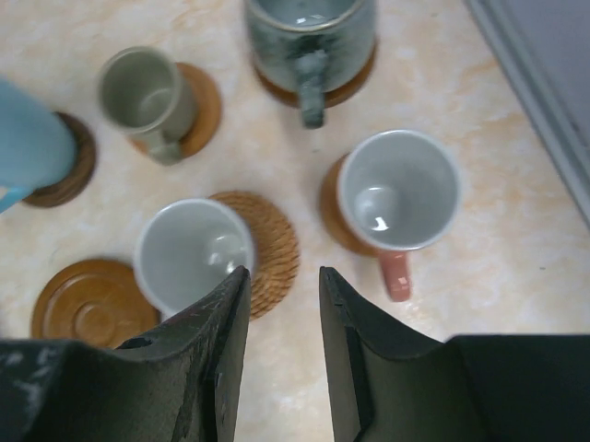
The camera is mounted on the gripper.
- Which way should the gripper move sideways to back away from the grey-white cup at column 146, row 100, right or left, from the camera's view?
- Right.
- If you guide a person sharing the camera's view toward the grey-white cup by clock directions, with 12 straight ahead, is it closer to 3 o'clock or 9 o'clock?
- 9 o'clock.
